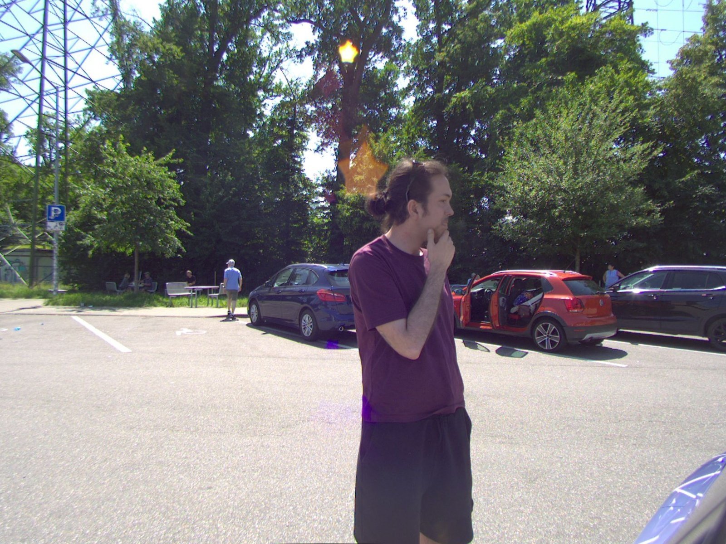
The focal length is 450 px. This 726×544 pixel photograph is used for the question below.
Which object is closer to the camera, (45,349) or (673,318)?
(45,349)

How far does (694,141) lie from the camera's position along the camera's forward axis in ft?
70.0

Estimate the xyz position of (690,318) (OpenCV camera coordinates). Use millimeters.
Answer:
(6426, 883, 9444)

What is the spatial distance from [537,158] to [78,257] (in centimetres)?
2790

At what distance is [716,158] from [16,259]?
47.5 meters

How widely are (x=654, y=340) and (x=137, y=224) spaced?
17.0m

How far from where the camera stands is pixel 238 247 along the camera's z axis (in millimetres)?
26932

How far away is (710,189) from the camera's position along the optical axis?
19.9m

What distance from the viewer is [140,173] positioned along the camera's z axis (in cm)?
1706

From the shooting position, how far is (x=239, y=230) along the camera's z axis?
26344 mm

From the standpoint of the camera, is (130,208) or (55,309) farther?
(130,208)

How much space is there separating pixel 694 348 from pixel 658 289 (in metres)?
1.39

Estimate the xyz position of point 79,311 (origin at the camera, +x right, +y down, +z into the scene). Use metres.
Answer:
(-9.08, 1.22, 13.73)

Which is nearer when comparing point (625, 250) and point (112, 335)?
point (112, 335)

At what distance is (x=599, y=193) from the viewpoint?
1617cm

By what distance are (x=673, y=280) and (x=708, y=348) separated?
1400 mm

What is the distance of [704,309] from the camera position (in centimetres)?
918

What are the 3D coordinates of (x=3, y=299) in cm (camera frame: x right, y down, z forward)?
(-1493, 111, 1761)

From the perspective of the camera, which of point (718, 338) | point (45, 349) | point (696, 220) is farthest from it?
point (696, 220)

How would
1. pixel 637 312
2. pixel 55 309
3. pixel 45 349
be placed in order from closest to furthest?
pixel 45 349 → pixel 637 312 → pixel 55 309

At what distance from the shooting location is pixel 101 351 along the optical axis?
24.7ft

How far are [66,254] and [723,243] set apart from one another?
3711 cm

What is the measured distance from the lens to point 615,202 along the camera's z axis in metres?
16.3
